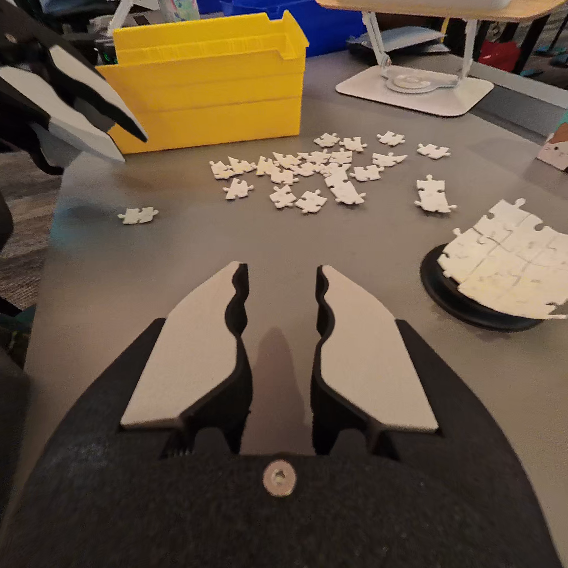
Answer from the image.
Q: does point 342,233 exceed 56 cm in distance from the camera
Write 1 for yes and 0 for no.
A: 0
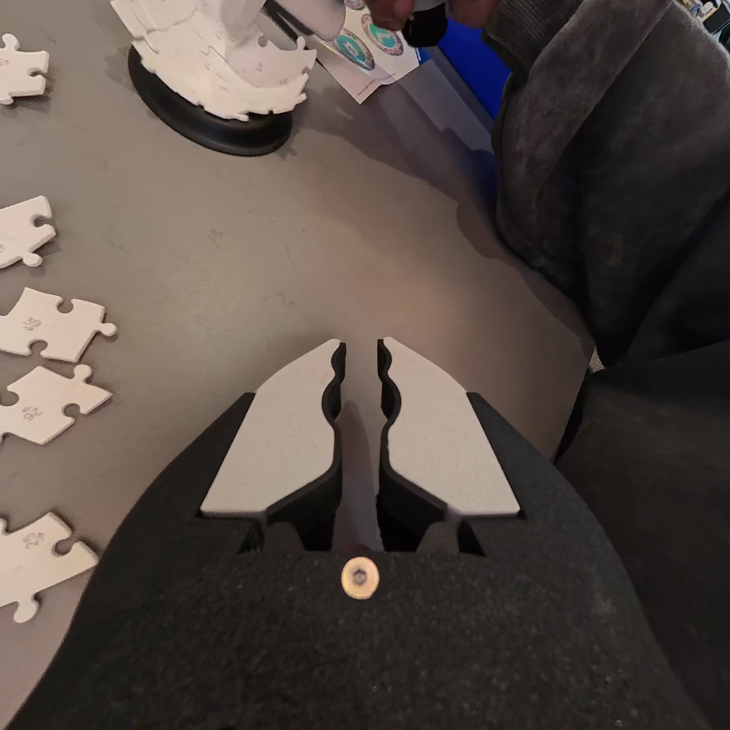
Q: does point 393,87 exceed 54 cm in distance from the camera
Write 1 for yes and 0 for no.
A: 0
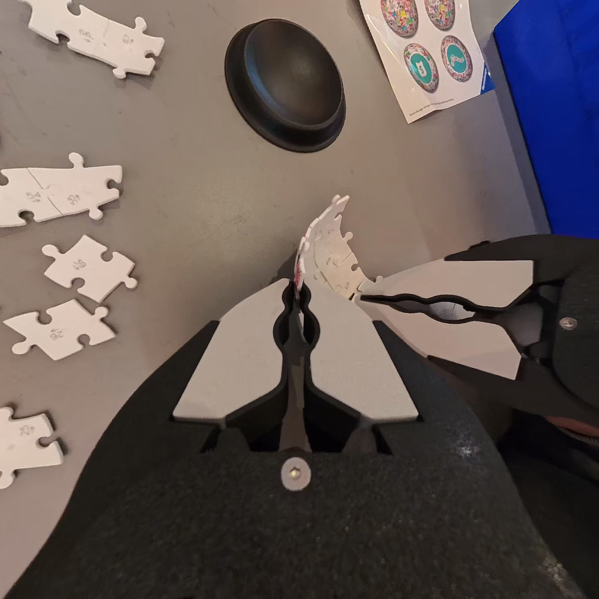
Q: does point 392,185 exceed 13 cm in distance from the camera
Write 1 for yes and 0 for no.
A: 1
